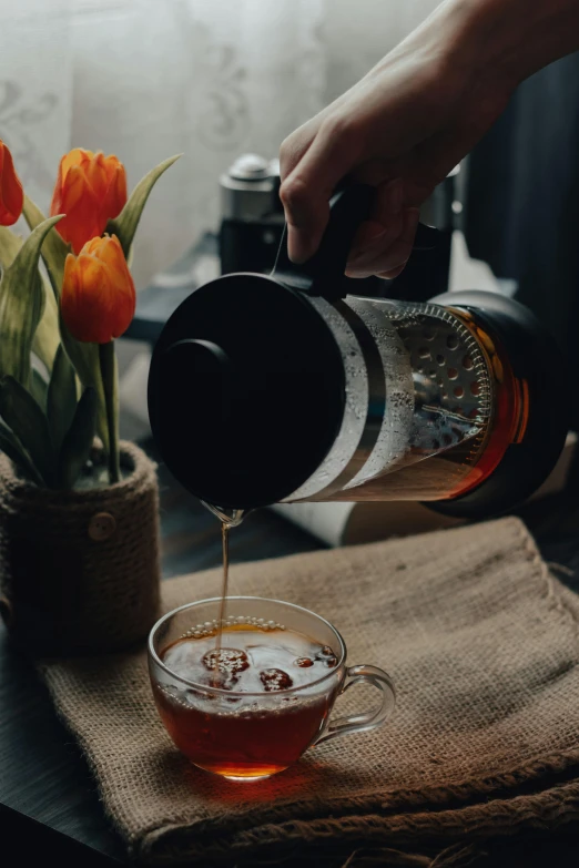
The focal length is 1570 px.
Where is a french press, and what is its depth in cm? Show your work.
Pixel: (355, 388)
Endpoints: (152, 371), (565, 408)
Size in the image = √((565 - 152)² + (408 - 371)²) = 415 px
True size ≈ 18.1 cm
Depth = focal length · true size / size in the image = 1570 · 18.1 / 415 = 68.5 cm
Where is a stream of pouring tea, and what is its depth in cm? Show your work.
Pixel: (226, 526)
Endpoints: (215, 685), (229, 510)
Size in the image = √((229 - 215)² + (685 - 510)²) = 176 px
True size ≈ 8.3 cm
Depth = focal length · true size / size in the image = 1570 · 8.3 / 176 = 74.0 cm
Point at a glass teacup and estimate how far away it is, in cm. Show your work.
Pixel: (262, 710)
Endpoints: (149, 670), (393, 701)
Size in the image = √((393 - 149)² + (701 - 670)²) = 246 px
True size ≈ 11.7 cm
Depth = focal length · true size / size in the image = 1570 · 11.7 / 246 = 74.7 cm
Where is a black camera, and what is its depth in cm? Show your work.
Pixel: (251, 215)
Endpoints: (246, 271), (254, 154)
Size in the image = √((254 - 246)² + (271 - 154)²) = 117 px
True size ≈ 7.9 cm
Depth = focal length · true size / size in the image = 1570 · 7.9 / 117 = 106.0 cm
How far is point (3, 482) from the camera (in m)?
0.831
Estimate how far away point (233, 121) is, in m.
1.239
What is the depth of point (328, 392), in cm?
63.6
